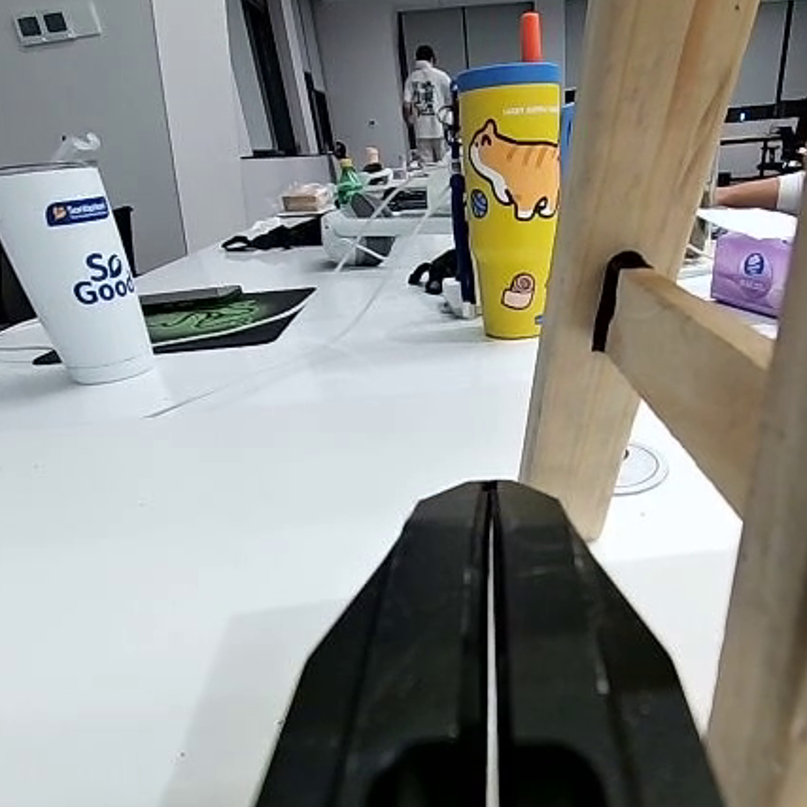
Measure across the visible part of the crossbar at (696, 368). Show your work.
True span ≈ 2.6 cm
Endpoints: (651, 408), (749, 322)
Span in pixels = √((749 - 651)² + (408 - 322)²) = 130 px
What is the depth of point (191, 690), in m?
0.187
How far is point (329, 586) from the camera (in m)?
0.228
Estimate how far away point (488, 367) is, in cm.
45.5
